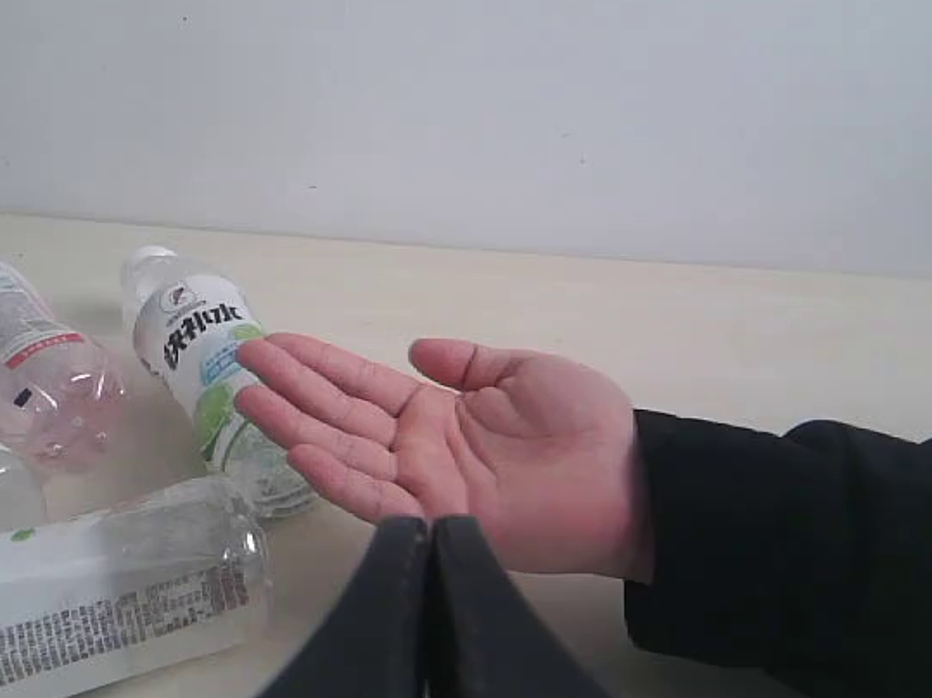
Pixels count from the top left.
Suppose the image is cut in two down the middle and only the right piece is saved. Is the bottle at (44,382) in the saved piece? No.
From the camera's perspective, if the gripper moves sideways to knock the bottle at (44,382) aside, is the gripper side farthest from the bottle at (44,382) its right or left? Right.
